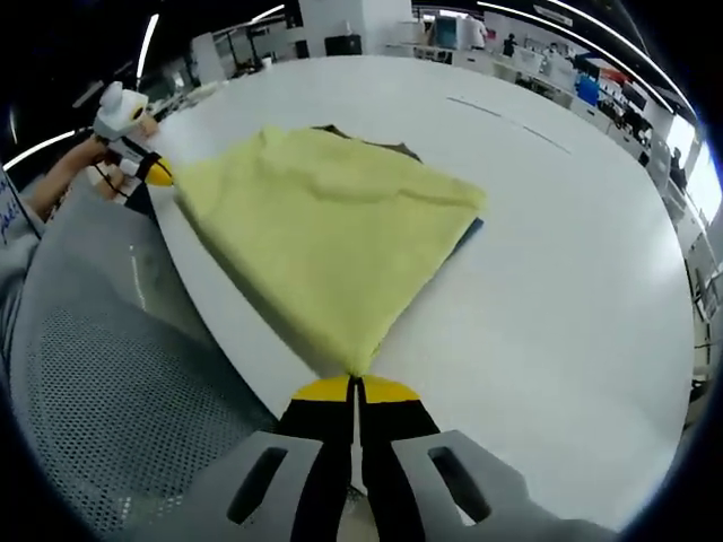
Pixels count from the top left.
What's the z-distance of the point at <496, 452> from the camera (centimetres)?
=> roughly 9.8 centimetres
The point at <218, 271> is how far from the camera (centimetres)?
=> roughly 19.3 centimetres
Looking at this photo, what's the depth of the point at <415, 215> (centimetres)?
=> roughly 19.3 centimetres
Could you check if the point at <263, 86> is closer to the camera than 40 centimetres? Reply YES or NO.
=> NO
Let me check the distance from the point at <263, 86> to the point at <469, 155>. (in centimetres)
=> roughly 83.3 centimetres
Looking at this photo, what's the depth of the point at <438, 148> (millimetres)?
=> roughly 267 millimetres
